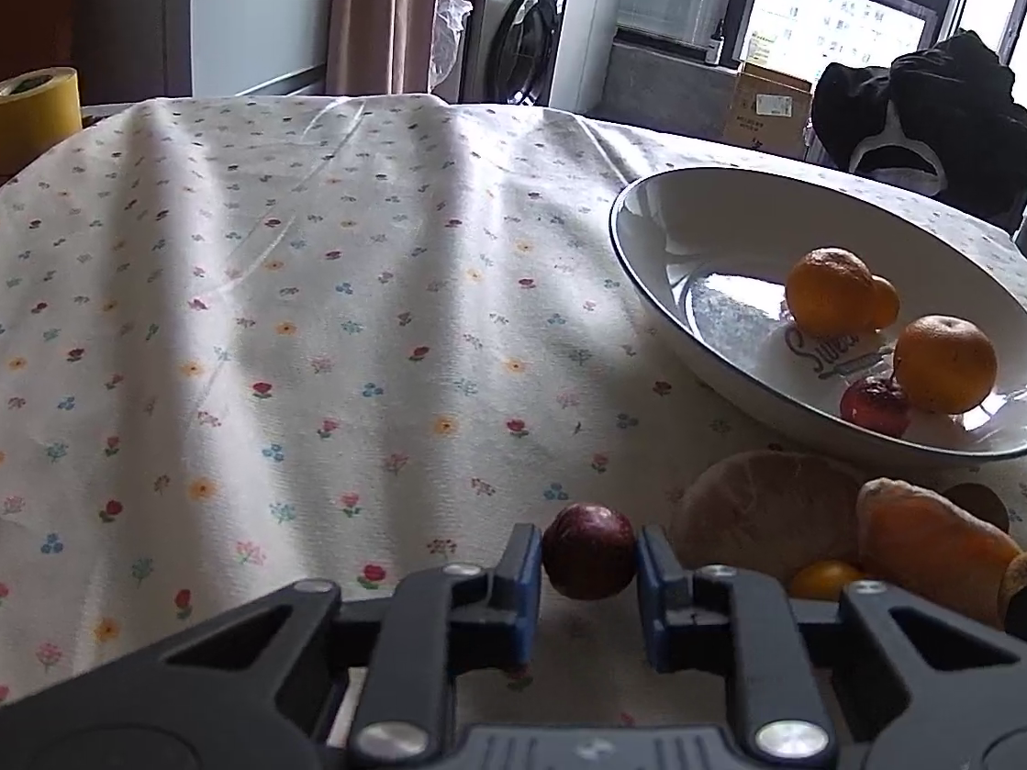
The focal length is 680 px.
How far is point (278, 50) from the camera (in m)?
0.894
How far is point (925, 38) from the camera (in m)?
2.218
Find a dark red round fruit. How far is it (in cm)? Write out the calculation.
Position in the image: (589, 552)
Edges: (589, 504), (589, 601)
Size in the image = 601 - 504 = 97 px
True size ≈ 2.1 cm
Depth = focal length × true size / size in the image = 680 × 2.1 / 97 = 14.7 cm
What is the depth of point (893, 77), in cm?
105.7
